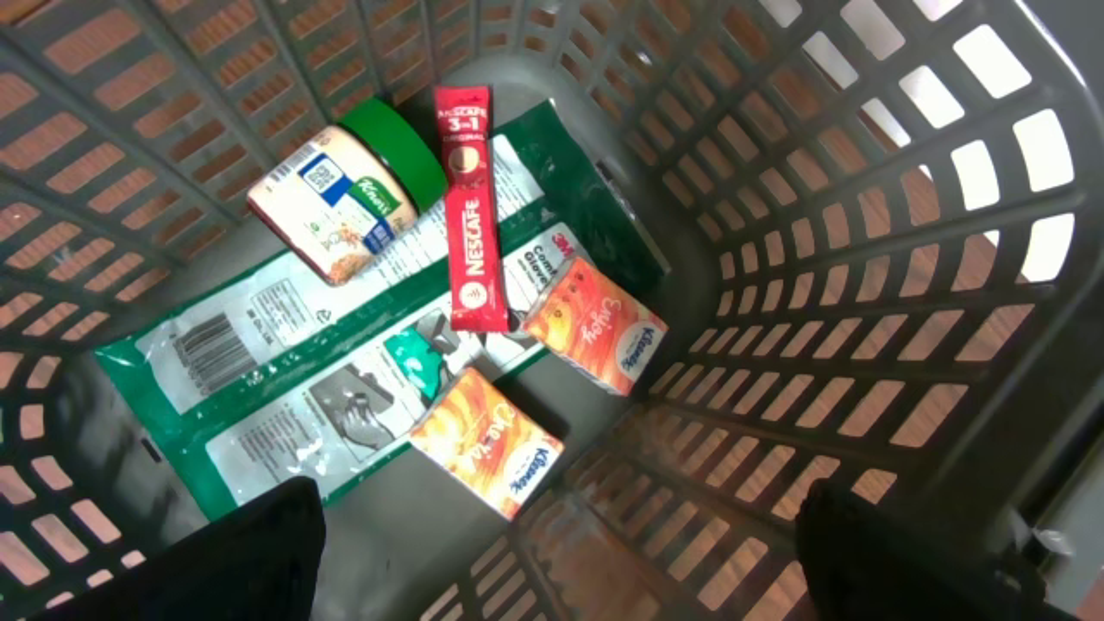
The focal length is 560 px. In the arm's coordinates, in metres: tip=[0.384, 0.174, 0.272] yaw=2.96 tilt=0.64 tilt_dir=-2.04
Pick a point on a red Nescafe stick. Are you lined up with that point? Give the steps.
Red Nescafe stick: at (473, 206)
Going straight down, the gripper lands at: (469, 430)
Error right in the picture ≈ -0.002 m
Error up in the picture ≈ 0.131 m
Picture right, in the arm's axes = (cos(yaw), sin(yaw)) = (cos(2.96), sin(2.96)) = (-0.984, 0.181)
Picture up, in the arm's axes = (-sin(yaw), cos(yaw)) = (-0.181, -0.984)
Move = error right · picture right + error up · picture up = -0.002 · (-0.984, 0.181) + 0.131 · (-0.181, -0.984) = (-0.022, -0.129) m
New position = tip + move = (0.384, 0.174) + (-0.022, -0.129) = (0.362, 0.045) m
Length of the move = √((-0.022)² + (-0.129)²) = 0.131 m
Lined up (within 0.02 m)? 0.131 ≥ 0.02, so no
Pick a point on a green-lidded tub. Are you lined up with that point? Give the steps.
Green-lidded tub: at (351, 187)
Going straight down, the gripper lands at: (469, 430)
Error right in the picture ≈ -0.064 m
Error up in the picture ≈ 0.118 m
Picture right, in the arm's axes = (cos(yaw), sin(yaw)) = (cos(2.96), sin(2.96)) = (-0.984, 0.181)
Picture up, in the arm's axes = (-sin(yaw), cos(yaw)) = (-0.181, -0.984)
Move = error right · picture right + error up · picture up = -0.064 · (-0.984, 0.181) + 0.118 · (-0.181, -0.984) = (0.042, -0.128) m
New position = tip + move = (0.384, 0.174) + (0.042, -0.128) = (0.426, 0.046) m
Length of the move = √(0.042² + (-0.128)²) = 0.135 m
Lined up (within 0.02 m)? 0.135 ≥ 0.02, so no
